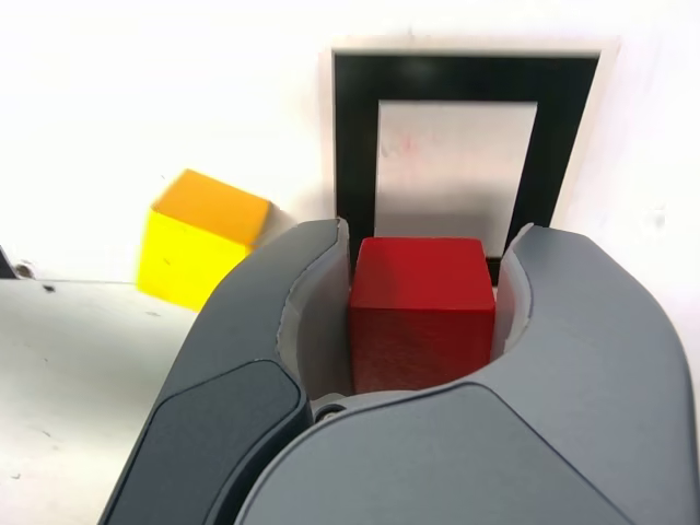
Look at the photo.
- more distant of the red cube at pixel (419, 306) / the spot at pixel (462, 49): spot at pixel (462, 49)
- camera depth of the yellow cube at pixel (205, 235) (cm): 15.7
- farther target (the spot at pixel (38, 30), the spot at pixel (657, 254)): spot at pixel (657, 254)
